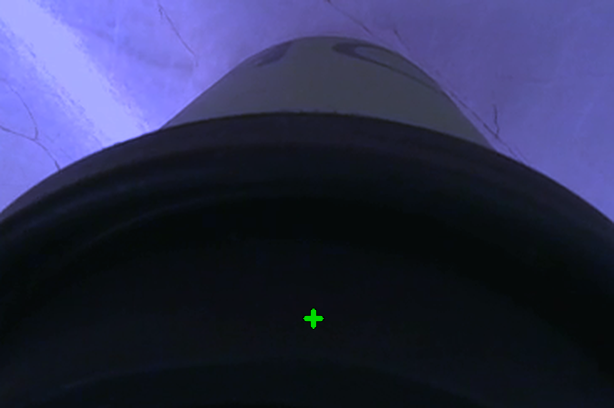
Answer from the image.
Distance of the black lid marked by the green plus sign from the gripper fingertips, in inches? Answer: around 2.0 inches
